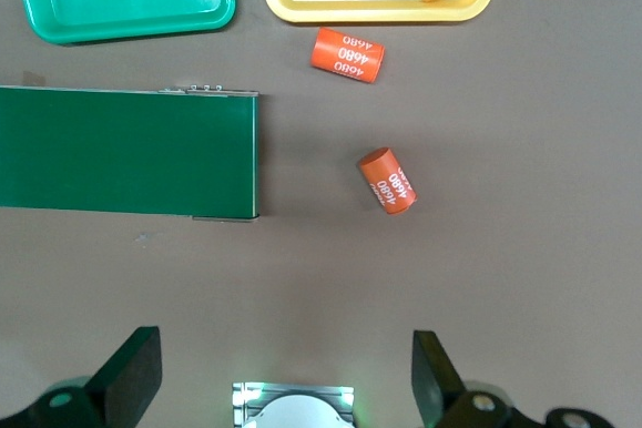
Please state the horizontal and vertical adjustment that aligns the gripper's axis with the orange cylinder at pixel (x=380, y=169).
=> right 9.3 centimeters and up 3.5 centimeters
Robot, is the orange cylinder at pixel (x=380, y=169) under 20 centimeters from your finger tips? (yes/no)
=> no
